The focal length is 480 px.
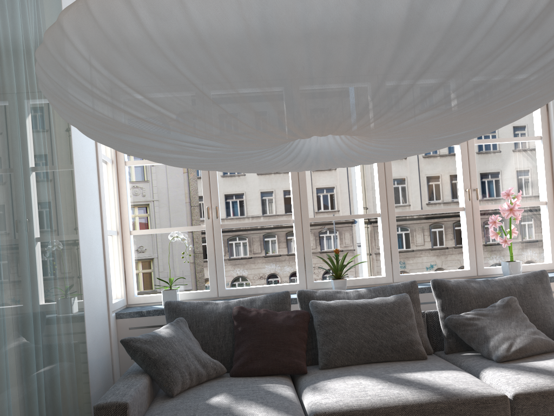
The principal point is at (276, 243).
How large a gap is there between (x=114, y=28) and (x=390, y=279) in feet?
10.7

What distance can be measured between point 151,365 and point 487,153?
5242 cm

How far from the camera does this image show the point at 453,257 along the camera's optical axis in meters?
50.1

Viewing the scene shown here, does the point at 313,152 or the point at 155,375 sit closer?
the point at 313,152

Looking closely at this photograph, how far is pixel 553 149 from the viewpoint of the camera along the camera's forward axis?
385cm

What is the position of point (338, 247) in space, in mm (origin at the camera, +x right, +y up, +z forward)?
(7371, -450, 56929)

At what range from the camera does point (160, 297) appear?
364 centimetres

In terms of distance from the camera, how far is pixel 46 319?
2.17 m

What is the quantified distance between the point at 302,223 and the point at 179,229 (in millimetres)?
949

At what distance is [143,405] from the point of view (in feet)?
7.71

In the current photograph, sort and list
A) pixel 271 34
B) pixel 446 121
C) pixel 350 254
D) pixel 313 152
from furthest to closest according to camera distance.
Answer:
pixel 350 254 → pixel 313 152 → pixel 446 121 → pixel 271 34

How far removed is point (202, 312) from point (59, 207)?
108cm

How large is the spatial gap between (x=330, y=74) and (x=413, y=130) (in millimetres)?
414

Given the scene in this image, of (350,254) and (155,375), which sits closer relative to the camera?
(155,375)

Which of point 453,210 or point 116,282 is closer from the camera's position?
point 453,210

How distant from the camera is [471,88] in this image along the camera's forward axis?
96cm

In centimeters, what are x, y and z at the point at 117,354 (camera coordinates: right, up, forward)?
(-109, -76, 328)

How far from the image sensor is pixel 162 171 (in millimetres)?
60181

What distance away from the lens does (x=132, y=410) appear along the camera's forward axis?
2154 mm

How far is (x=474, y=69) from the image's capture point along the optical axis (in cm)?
90

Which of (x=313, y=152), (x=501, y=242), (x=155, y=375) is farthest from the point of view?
(x=501, y=242)

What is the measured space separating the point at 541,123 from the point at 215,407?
11.2 ft

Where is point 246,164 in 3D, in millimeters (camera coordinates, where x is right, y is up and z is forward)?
(-94, 247, 1498)
